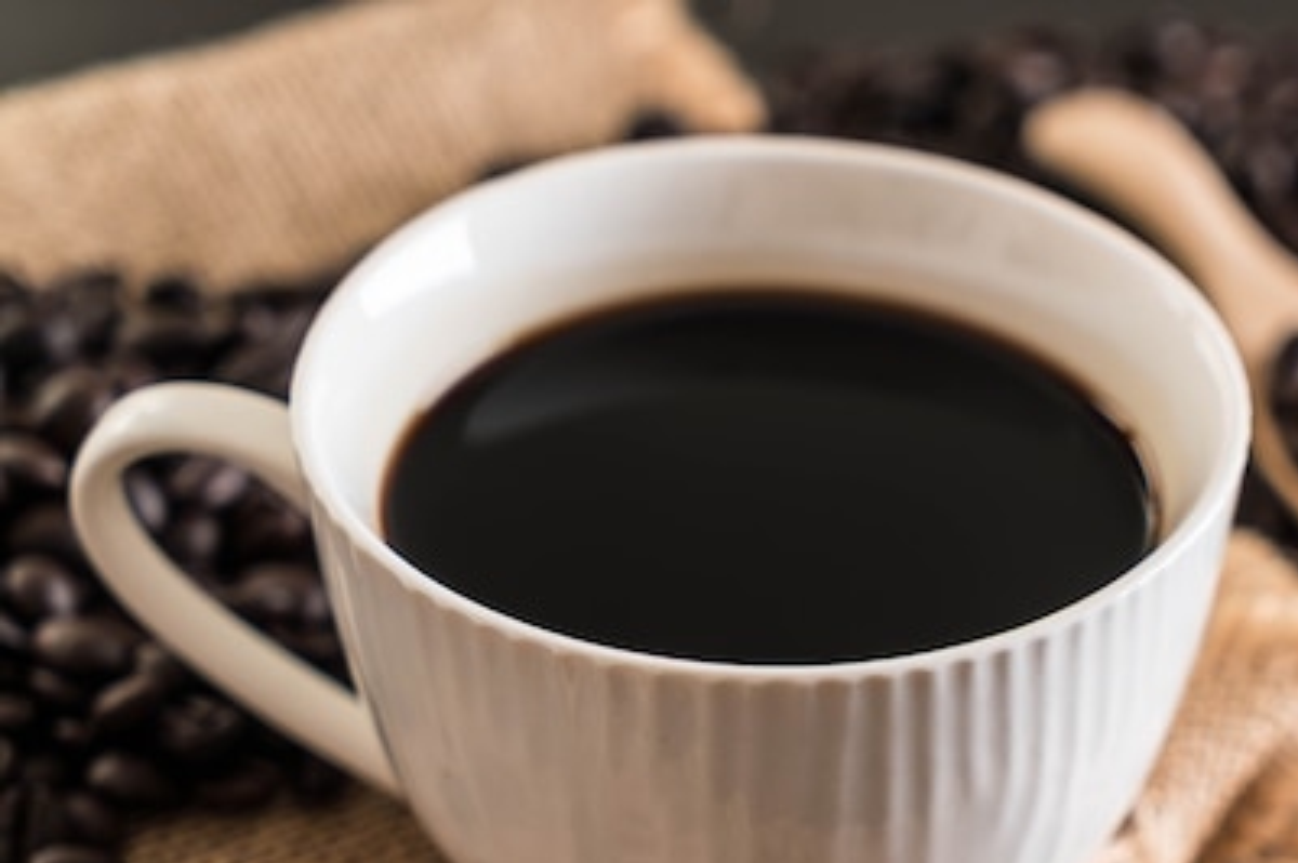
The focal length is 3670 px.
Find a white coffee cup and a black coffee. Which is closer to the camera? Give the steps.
White coffee cup: pixel (686, 751), depth ≈ 33.0 cm
Black coffee: pixel (767, 481), depth ≈ 36.6 cm
Comparison: 33.0 < 36.6
Closer to the camera: white coffee cup
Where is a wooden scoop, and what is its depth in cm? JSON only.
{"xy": [1283, 306], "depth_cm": 48.6}
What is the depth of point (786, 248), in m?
0.388
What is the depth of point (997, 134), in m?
0.521
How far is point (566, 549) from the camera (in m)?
0.353
